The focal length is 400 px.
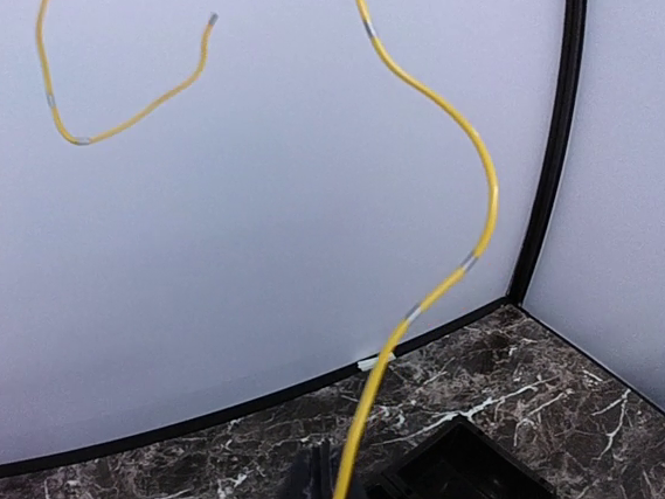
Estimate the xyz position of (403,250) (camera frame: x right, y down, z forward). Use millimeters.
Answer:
(101, 2, 562)

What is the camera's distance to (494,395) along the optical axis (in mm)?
530

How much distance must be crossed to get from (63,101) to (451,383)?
58.7 cm

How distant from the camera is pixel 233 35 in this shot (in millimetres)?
320

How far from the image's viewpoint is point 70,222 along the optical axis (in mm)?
311

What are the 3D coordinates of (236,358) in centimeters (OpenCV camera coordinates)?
(-12.0, 13.7, 48.2)

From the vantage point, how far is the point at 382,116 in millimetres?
445

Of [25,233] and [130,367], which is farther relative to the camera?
[130,367]

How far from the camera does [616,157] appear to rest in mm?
558

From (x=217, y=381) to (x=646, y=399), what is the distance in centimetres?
72.2

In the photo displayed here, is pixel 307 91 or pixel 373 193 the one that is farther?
pixel 373 193

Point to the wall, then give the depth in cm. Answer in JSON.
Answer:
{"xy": [241, 261], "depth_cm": 42.8}

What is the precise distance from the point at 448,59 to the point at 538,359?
488mm

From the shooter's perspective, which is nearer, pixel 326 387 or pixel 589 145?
pixel 326 387

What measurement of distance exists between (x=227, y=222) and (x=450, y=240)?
0.360 m

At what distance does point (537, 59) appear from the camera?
1.800ft

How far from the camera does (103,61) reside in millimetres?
270

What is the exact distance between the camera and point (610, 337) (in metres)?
0.620
